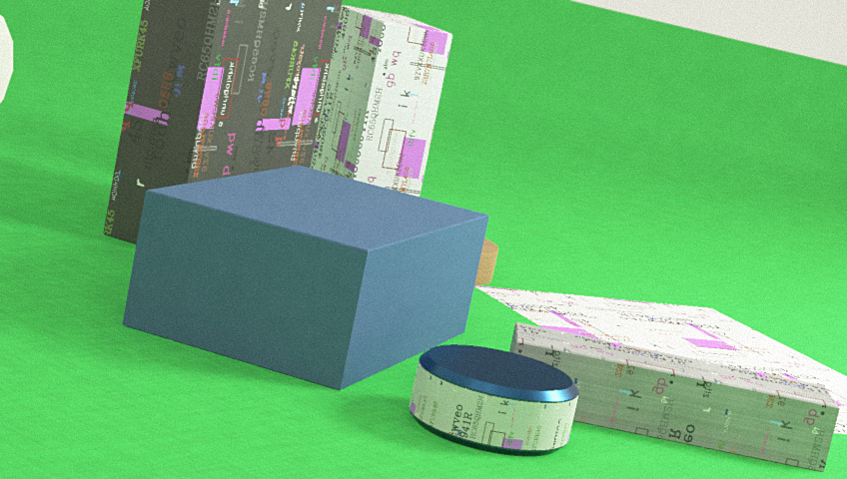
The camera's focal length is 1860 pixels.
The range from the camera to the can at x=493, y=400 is 93.0 cm.
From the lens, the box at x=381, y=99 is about 140.5 cm away.
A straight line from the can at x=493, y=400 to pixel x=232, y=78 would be 39.6 cm long.
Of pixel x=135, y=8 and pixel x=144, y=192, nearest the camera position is pixel x=144, y=192.
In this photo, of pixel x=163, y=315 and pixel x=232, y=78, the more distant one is pixel x=232, y=78.
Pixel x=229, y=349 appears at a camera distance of 101.3 cm.
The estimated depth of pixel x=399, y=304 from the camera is 104.9 cm.
